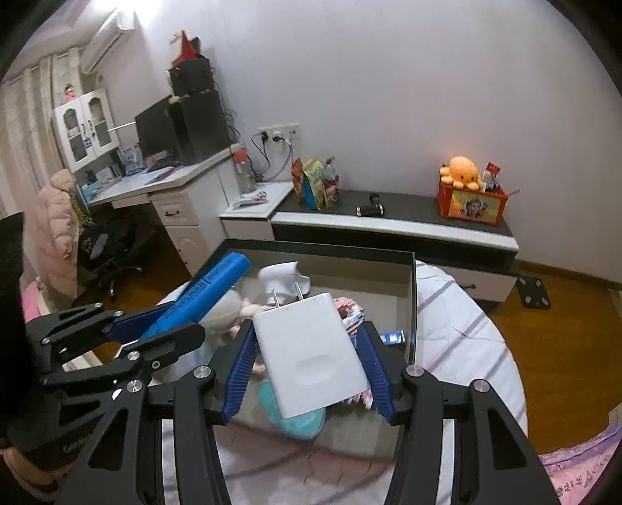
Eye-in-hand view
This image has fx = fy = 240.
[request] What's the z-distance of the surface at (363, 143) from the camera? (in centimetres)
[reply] 106.3 centimetres
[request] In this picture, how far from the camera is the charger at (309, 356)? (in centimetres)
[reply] 9.3 centimetres
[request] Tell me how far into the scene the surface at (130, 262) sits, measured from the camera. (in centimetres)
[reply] 171.4 centimetres
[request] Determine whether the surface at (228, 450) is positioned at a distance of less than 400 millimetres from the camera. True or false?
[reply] True
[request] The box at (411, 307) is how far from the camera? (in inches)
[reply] 9.1 inches
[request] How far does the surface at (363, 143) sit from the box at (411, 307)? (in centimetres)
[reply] 107.3 centimetres
